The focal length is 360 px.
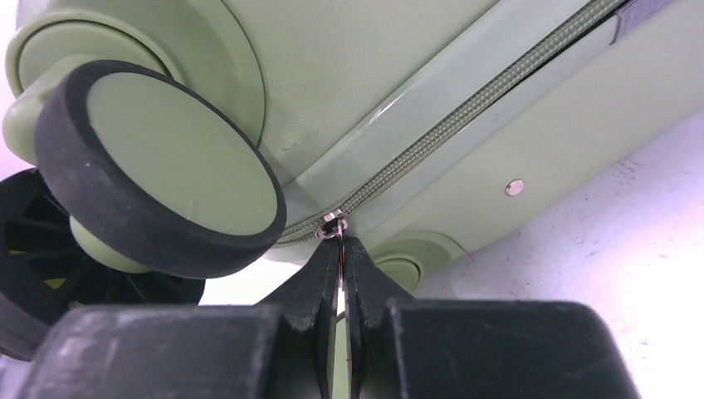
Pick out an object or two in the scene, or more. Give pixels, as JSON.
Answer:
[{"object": "black-rimmed wheel", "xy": [158, 174]}, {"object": "woven zip track", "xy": [466, 111]}]

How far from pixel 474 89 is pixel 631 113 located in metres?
0.091

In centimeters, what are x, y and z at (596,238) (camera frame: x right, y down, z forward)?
(12.5, 2.0, 18.1)

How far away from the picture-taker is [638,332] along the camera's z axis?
0.152 m

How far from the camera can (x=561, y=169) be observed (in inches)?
7.03

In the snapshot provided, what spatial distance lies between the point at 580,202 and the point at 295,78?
0.166 meters

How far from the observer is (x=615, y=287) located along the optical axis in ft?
0.543

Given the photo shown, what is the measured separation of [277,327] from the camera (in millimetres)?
33

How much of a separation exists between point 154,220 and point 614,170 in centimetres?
21.9

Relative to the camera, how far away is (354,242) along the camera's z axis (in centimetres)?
13.4

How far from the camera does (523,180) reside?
0.177m

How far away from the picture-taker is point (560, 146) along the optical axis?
0.166 m

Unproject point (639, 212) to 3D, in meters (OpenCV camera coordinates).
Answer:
(0.143, 0.007, 0.175)

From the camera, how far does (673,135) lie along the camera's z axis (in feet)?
0.599

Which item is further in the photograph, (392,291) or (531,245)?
(531,245)

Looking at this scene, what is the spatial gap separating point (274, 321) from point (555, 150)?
0.173 m

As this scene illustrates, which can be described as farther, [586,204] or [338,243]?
[586,204]

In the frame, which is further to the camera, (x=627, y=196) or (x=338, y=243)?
(x=627, y=196)
